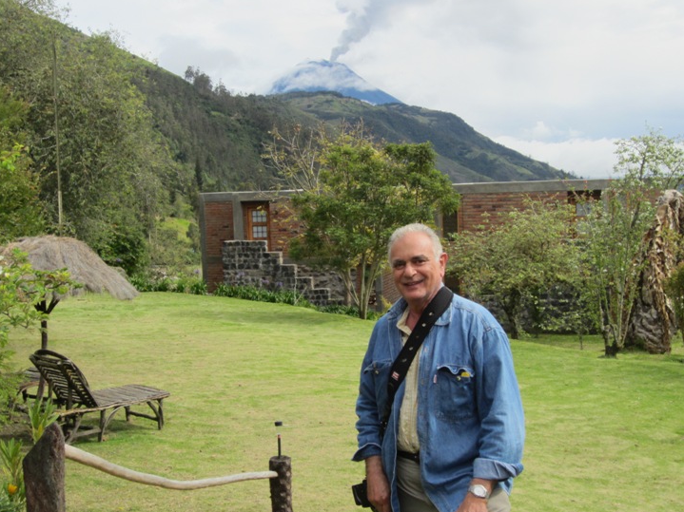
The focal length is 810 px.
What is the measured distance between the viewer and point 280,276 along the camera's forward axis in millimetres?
23858

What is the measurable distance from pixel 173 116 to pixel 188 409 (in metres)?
70.7

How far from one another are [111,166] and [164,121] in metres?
47.1

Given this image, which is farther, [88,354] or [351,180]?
[351,180]

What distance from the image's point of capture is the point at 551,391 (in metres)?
10.7

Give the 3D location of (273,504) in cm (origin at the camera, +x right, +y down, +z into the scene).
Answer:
(-40, 144, 468)

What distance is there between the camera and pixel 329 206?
729 inches

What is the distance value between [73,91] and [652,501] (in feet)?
74.6

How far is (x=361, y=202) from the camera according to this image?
18.5m

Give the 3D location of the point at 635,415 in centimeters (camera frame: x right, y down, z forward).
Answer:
(338, 184, 931)

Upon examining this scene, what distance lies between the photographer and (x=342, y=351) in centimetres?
1393

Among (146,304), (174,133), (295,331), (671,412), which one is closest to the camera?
(671,412)

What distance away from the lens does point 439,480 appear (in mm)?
2840

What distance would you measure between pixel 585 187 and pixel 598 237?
5.02 m

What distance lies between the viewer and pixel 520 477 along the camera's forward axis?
682cm

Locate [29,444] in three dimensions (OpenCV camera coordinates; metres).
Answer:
(-2.87, 1.73, 7.45)

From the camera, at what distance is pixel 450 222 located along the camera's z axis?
79.5 ft

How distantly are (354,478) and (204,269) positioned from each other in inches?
764

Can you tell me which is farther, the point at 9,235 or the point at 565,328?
the point at 565,328

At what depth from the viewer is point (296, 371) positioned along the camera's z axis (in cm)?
1178

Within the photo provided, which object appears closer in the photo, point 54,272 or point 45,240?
point 54,272

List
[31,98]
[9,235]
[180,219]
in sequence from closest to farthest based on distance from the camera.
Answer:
[9,235], [31,98], [180,219]

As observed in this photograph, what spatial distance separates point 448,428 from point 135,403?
561cm
